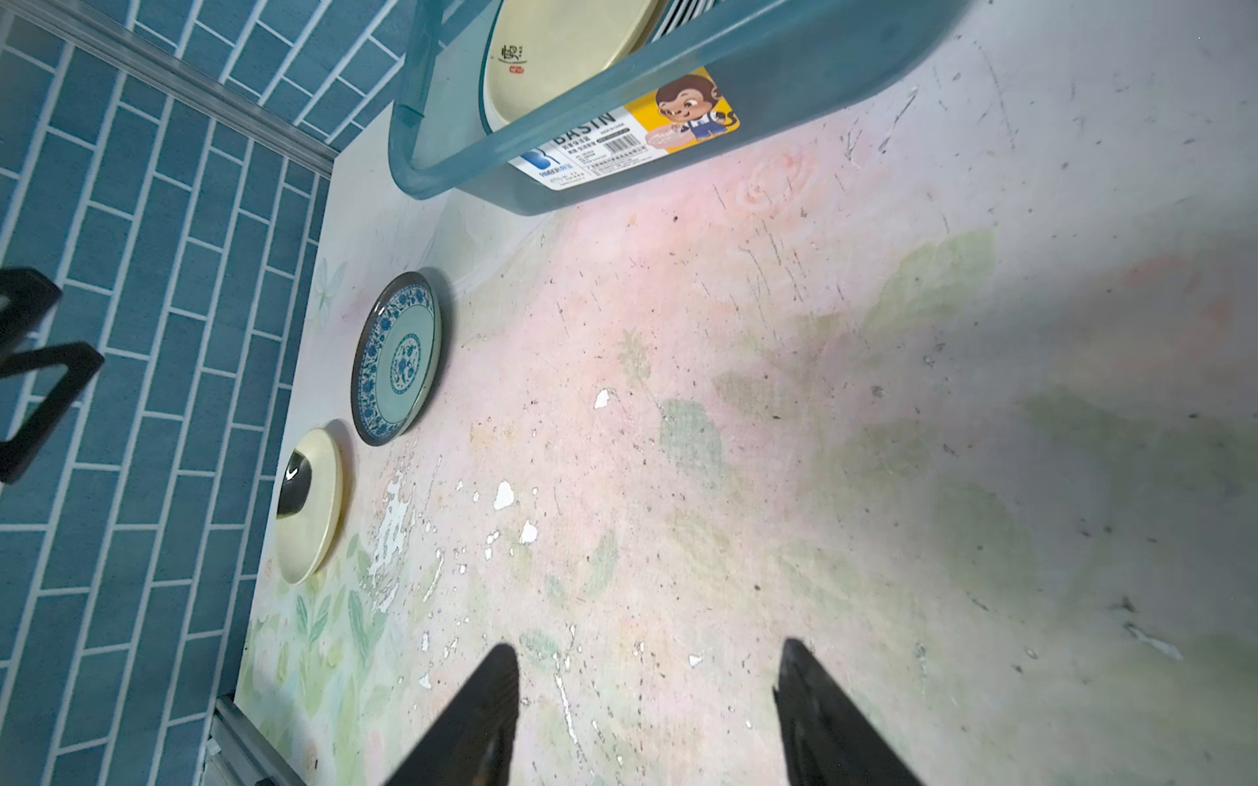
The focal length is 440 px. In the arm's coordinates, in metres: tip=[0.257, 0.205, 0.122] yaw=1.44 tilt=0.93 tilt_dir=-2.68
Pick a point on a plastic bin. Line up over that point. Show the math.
Plastic bin: pixel (845, 39)
Spot straight below the gripper: (801, 602)
Offset right in the picture ≈ 0.048 m
Offset up in the picture ≈ 0.195 m
Picture right, in the arm's axes = (cos(yaw), sin(yaw)) = (cos(1.44), sin(1.44)) = (0.130, 0.991)
Picture up, in the arm's axes = (-sin(yaw), cos(yaw)) = (-0.991, 0.130)
Move = offset right × picture right + offset up × picture up = 0.048 × (0.130, 0.991) + 0.195 × (-0.991, 0.130) = (-0.187, 0.073) m
Goal = tip + move = (0.257, 0.205) + (-0.187, 0.073) = (0.070, 0.278) m
Distance to move = √((-0.187)² + 0.073²) = 0.201 m
Lined up before the move (within 0.02 m)? 0.201 ≥ 0.02, so no
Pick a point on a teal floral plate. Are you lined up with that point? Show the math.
Teal floral plate: pixel (400, 342)
Spot straight below the gripper: (801, 602)
Offset right in the picture ≈ -0.359 m
Offset up in the picture ≈ 0.192 m
Picture right, in the arm's axes = (cos(yaw), sin(yaw)) = (cos(1.44), sin(1.44)) = (0.130, 0.991)
Picture up, in the arm's axes = (-sin(yaw), cos(yaw)) = (-0.991, 0.130)
Move = offset right × picture right + offset up × picture up = -0.359 × (0.130, 0.991) + 0.192 × (-0.991, 0.130) = (-0.237, -0.331) m
Goal = tip + move = (0.257, 0.205) + (-0.237, -0.331) = (0.020, -0.126) m
Distance to move = √((-0.237)² + (-0.331)²) = 0.407 m
Lined up (within 0.02 m)? 0.407 ≥ 0.02, so no
